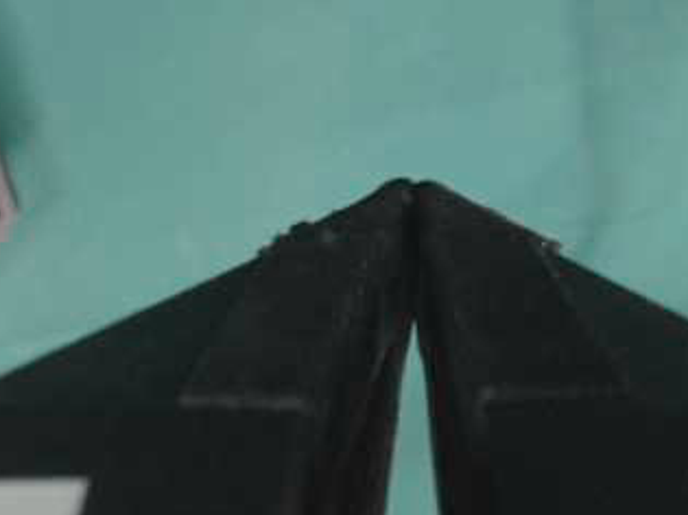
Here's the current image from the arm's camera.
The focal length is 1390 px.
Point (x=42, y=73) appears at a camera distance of 42 centimetres.
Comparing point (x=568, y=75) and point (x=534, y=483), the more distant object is point (x=568, y=75).
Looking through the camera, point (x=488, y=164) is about 45 centimetres away.
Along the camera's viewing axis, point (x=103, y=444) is 9 centimetres out.
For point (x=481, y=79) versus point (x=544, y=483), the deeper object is point (x=481, y=79).
